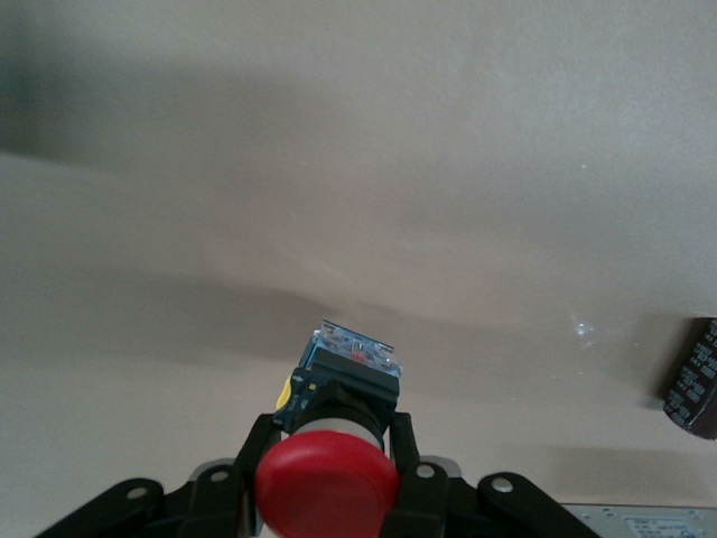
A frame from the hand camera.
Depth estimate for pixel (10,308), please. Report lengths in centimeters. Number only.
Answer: 20.1
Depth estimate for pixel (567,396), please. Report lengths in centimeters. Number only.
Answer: 25.1
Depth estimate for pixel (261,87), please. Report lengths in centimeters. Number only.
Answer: 17.4
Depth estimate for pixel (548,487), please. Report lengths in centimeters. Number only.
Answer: 28.0
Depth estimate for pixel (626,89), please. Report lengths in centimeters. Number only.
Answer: 18.5
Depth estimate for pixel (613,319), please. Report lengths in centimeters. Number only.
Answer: 23.2
